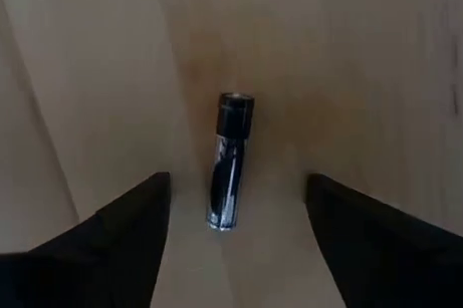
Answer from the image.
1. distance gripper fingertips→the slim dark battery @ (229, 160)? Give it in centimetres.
I estimate 1.3 cm.
